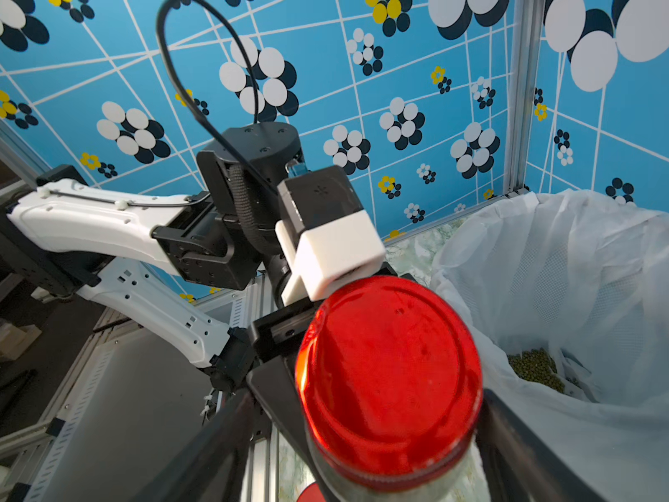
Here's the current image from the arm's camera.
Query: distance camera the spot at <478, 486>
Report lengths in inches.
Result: 14.4 inches.
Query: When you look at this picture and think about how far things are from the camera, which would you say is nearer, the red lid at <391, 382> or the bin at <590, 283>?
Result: The red lid.
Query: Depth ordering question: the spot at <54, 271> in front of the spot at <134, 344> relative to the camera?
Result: Yes.
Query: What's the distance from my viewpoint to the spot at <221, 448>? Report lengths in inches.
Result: 3.1 inches.
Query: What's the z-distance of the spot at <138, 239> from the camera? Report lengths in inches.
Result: 10.7 inches.
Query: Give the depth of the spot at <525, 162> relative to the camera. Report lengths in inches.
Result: 26.8 inches.
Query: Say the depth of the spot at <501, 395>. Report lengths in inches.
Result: 8.4 inches.
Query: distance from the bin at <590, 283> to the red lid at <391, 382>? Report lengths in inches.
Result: 15.2 inches.
